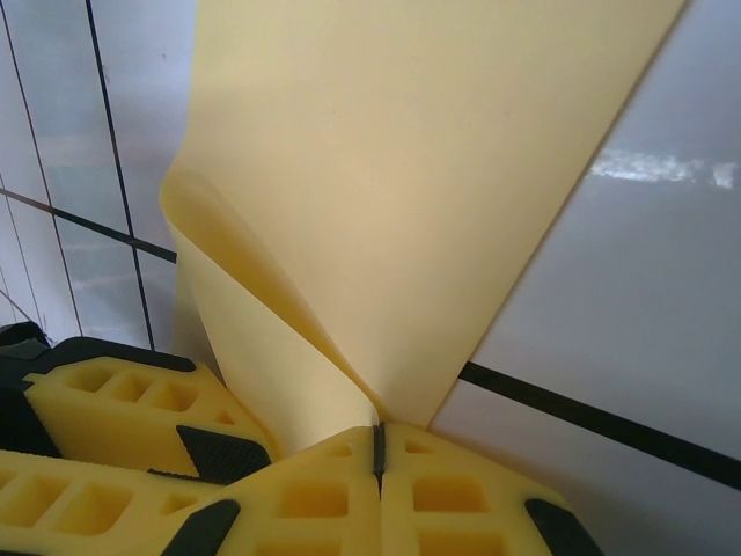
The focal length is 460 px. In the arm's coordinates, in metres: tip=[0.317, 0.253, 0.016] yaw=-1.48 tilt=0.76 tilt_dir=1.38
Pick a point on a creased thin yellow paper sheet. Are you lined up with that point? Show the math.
Creased thin yellow paper sheet: at (382, 156)
Spot straight below the gripper: (395, 440)
Offset right in the picture ≈ -0.001 m
Offset up in the picture ≈ 0.058 m
Picture right, in the arm's axes = (cos(yaw), sin(yaw)) = (cos(-1.48), sin(-1.48)) = (0.091, -0.996)
Picture up, in the arm's axes = (-sin(yaw), cos(yaw)) = (0.996, 0.091)
Move = offset right × picture right + offset up × picture up = -0.001 × (0.091, -0.996) + 0.058 × (0.996, 0.091) = (0.058, 0.006) m
New position = tip + move = (0.317, 0.253) + (0.058, 0.006) = (0.375, 0.259) m
Length of the move = √(0.058² + 0.006²) = 0.058 m
Lined up (within 0.02 m)? 0.058 ≥ 0.02, so no
